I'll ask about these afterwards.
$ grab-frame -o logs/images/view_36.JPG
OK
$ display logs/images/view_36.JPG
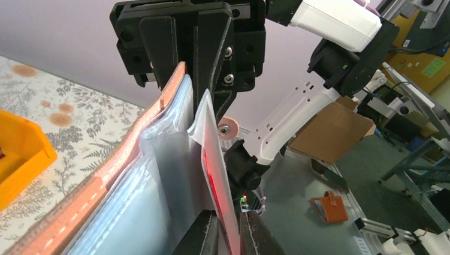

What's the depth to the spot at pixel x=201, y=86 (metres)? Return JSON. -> {"result_m": 0.134}
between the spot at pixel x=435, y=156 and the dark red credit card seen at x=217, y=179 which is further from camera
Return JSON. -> {"result": "spot at pixel x=435, y=156"}
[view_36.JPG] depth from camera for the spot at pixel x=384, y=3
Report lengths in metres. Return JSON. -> {"result_m": 0.670}
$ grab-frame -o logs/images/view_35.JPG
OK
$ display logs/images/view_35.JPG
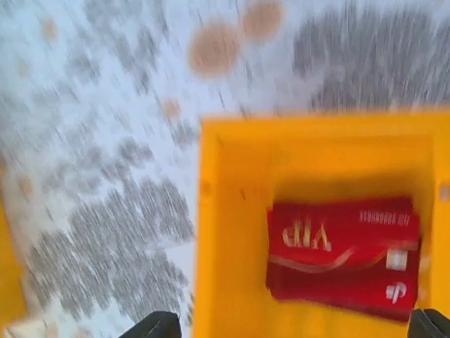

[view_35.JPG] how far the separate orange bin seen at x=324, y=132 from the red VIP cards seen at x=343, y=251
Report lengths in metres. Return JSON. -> {"result_m": 0.080}
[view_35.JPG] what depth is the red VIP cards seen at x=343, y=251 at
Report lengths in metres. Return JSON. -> {"result_m": 0.228}
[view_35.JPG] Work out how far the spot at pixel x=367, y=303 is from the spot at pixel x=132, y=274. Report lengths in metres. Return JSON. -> {"result_m": 0.172}
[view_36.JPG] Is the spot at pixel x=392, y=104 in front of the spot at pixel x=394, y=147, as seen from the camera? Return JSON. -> {"result": true}
